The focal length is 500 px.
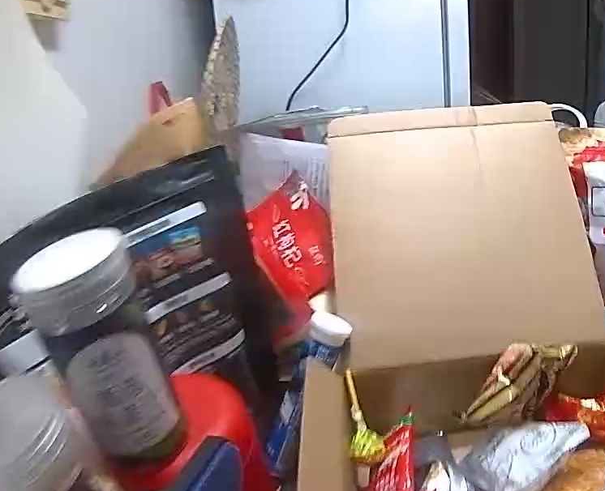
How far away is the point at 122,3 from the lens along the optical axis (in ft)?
2.219

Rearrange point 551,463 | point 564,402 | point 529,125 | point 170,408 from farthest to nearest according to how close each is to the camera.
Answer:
point 529,125, point 564,402, point 551,463, point 170,408

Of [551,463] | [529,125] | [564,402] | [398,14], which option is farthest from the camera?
[398,14]

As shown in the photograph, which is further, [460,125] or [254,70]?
[254,70]

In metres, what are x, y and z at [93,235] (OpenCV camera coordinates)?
(-0.104, -0.007, 0.232)

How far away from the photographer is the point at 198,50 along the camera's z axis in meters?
1.045

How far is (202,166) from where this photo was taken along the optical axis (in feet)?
1.136

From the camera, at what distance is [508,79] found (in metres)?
3.479

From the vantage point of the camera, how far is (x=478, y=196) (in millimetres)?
422

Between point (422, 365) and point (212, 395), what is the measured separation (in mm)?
172

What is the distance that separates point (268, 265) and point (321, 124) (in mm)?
238

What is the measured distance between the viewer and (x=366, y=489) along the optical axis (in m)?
0.357

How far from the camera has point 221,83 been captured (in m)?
0.635

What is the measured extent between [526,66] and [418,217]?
3486 mm

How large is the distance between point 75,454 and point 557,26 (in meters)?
3.511

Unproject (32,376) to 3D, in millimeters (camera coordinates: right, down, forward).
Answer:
(-125, 53, 196)

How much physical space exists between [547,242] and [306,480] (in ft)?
0.934

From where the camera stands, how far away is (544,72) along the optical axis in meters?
3.072

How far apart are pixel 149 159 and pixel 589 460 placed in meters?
0.401

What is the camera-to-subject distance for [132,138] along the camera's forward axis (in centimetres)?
36.5

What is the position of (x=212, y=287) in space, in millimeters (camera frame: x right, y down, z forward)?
(-65, 28, 352)

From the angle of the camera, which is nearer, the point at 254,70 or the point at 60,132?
the point at 60,132

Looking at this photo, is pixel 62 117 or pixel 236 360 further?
pixel 62 117
